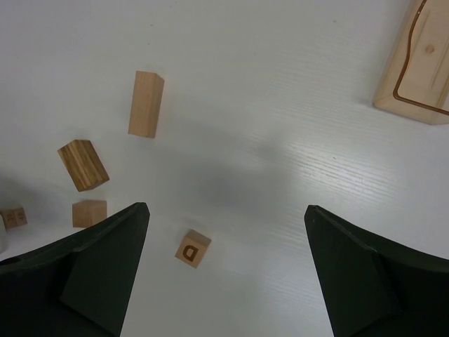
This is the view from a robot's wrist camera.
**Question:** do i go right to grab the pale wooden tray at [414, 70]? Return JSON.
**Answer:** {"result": true}

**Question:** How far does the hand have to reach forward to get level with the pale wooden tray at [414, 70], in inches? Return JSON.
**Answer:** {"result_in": 7.8}

